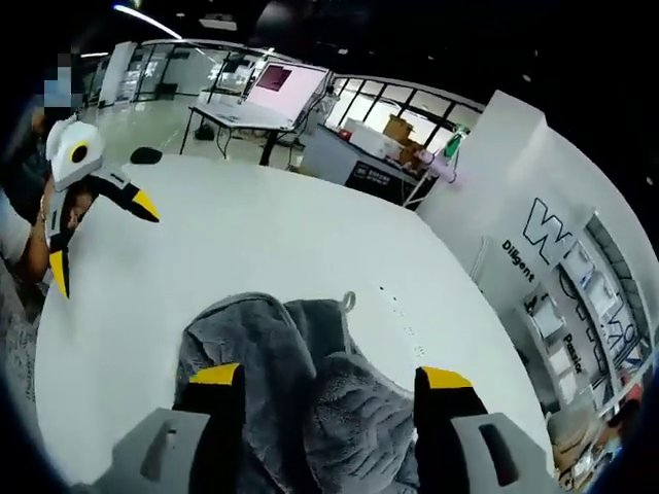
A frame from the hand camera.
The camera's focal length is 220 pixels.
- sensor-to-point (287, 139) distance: 12.7 ft
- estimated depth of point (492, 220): 6.8 ft
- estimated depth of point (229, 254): 1.0 ft
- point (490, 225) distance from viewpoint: 6.9 ft
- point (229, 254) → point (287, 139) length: 14.5 ft
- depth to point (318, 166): 8.1 ft
